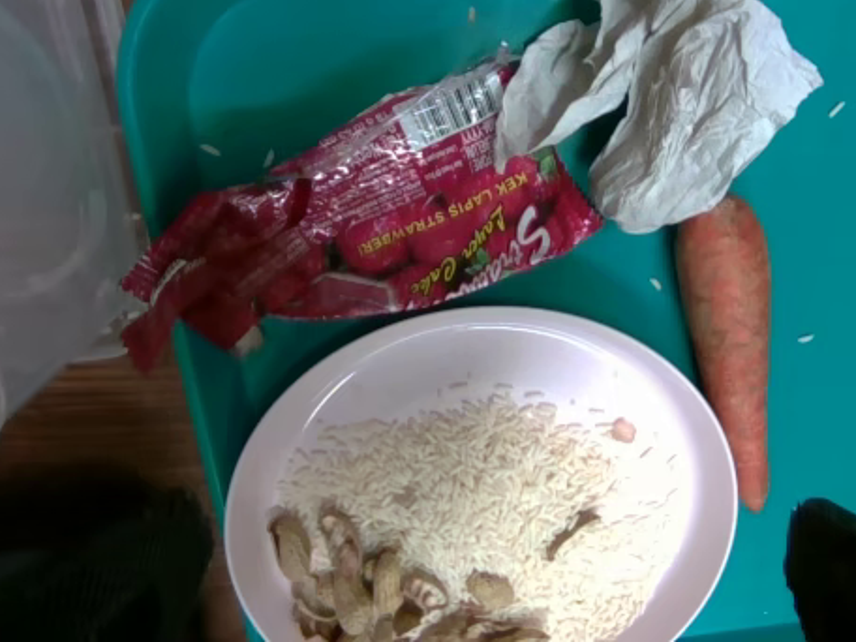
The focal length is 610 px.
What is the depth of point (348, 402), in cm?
21.4
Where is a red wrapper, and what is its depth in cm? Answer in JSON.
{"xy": [382, 226], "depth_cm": 18.2}
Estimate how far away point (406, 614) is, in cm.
23.6
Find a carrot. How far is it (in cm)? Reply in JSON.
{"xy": [719, 237], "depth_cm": 18.9}
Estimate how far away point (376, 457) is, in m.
0.221
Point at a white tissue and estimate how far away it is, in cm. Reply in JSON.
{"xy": [687, 49], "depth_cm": 13.9}
